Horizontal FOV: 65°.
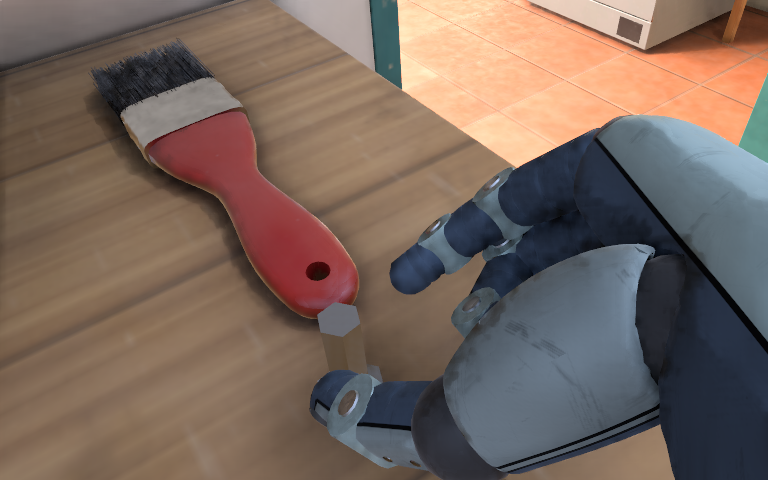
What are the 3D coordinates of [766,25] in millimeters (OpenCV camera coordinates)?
(1416, -794, 2236)

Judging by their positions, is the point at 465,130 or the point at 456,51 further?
the point at 456,51

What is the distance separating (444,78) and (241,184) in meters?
1.966

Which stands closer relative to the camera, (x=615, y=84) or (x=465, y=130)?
(x=465, y=130)

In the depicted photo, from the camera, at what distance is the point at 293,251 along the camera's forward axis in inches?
8.43

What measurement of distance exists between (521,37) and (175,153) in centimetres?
224.8

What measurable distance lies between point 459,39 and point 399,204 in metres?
2.224

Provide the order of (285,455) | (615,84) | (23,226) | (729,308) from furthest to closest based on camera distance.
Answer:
(615,84), (23,226), (285,455), (729,308)

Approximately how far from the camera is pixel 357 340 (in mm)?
159

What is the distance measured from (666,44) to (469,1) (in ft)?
2.702

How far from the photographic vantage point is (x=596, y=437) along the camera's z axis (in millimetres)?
81

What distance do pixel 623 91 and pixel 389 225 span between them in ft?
6.431

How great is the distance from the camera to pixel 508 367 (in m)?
0.084

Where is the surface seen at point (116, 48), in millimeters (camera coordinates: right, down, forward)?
(-168, -120, 379)

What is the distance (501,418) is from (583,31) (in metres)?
2.477

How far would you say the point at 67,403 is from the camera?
192 mm

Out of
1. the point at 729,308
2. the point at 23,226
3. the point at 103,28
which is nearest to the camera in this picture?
the point at 729,308

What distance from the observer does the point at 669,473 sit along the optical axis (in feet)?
0.535

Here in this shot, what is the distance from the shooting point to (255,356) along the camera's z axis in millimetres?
200

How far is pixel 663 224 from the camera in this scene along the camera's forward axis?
8.3cm

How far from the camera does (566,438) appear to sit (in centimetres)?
8.2

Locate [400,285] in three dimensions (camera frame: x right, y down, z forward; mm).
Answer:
(5, 12, 165)

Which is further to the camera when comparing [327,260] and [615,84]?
[615,84]
